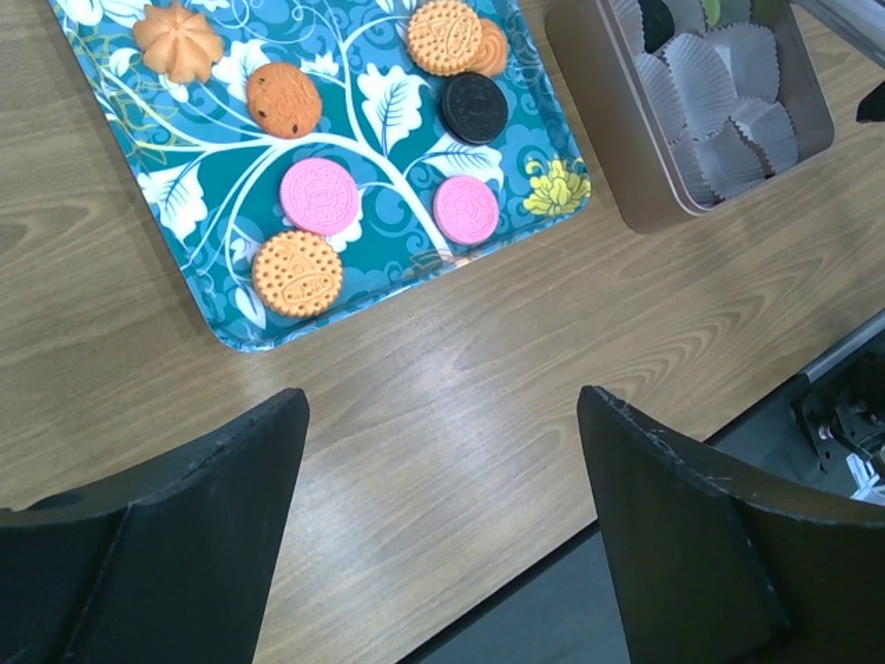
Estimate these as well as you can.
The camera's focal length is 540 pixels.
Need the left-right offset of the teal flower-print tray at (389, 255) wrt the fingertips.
left by 3.2 centimetres
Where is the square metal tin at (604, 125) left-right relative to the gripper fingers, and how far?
right by 11.5 centimetres
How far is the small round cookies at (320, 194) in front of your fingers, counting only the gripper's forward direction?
around 17.7 centimetres
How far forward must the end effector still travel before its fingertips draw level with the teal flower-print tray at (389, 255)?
around 16.4 centimetres
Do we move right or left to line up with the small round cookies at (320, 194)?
left
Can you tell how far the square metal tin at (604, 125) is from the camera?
around 38.2 centimetres
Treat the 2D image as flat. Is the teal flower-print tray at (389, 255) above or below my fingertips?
above
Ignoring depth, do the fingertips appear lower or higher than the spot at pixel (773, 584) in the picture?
higher
